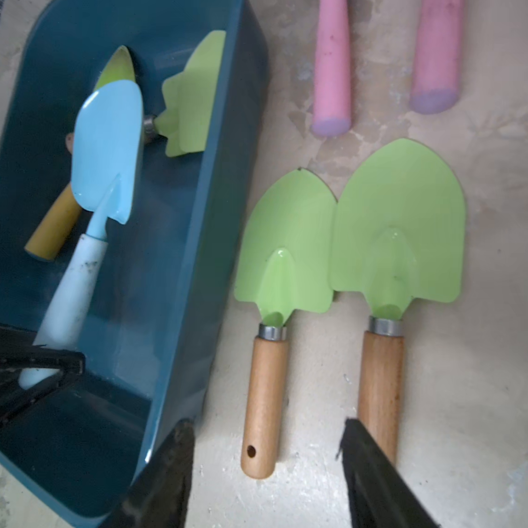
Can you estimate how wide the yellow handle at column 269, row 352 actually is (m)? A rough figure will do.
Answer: 0.02
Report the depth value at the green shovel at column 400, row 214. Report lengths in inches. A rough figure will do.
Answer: 8
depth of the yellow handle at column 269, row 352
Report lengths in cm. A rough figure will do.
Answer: 19
